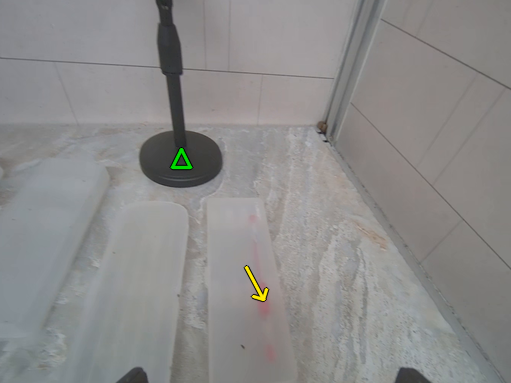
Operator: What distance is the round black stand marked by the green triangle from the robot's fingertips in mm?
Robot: Approx. 330 millimetres.
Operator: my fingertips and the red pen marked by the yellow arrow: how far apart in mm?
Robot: Approx. 160 millimetres.
